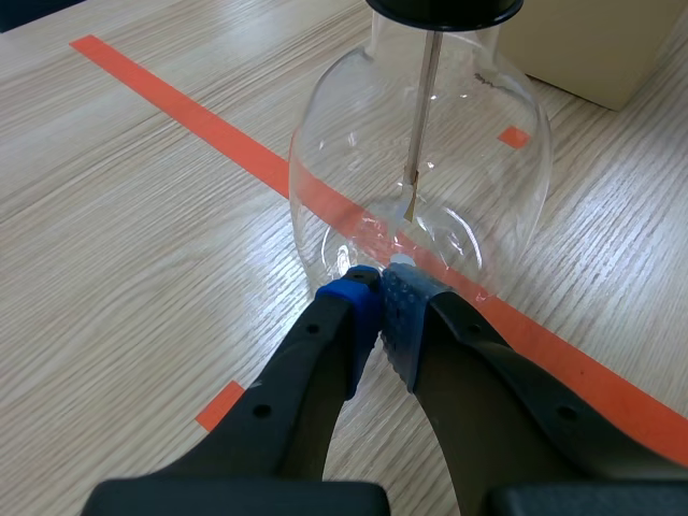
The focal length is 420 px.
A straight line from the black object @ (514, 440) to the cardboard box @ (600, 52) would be 25.7 centimeters long.
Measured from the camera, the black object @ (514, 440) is 7.0 centimeters away.
